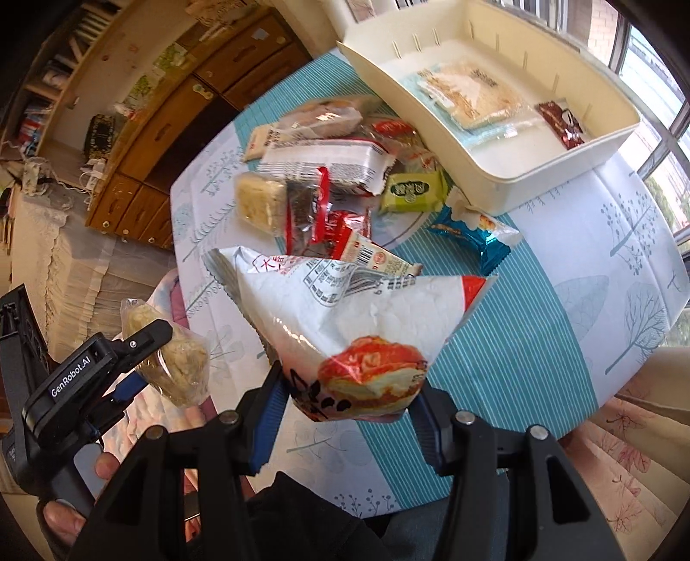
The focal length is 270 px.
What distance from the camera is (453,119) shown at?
0.695ft

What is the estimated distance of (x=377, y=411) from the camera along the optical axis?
8.8 centimetres

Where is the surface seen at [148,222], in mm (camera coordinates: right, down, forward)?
(-969, -367, 985)

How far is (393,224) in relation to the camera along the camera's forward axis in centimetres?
25.6

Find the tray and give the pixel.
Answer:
[561,171]

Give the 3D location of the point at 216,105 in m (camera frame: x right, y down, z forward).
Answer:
(-0.483, -0.716, 0.701)

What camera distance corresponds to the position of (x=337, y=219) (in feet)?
0.803

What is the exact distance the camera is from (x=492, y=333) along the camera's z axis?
0.209m

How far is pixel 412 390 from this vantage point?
8.1 cm

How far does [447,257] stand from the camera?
0.762 feet

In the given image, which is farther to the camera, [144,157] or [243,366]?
[144,157]

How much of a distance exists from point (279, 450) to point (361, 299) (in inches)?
10.98

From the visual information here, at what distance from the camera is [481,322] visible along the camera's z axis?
21.4cm

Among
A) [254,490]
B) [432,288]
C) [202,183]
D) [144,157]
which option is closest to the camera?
[432,288]

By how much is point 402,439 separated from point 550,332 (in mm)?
174

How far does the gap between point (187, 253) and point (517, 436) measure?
473 millimetres

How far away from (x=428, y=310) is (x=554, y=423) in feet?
0.754

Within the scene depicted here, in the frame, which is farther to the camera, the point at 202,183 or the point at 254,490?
the point at 202,183

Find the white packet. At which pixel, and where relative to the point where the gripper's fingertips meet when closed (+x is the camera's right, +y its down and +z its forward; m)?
[345, 328], offset (-0.001, -0.027, -0.048)
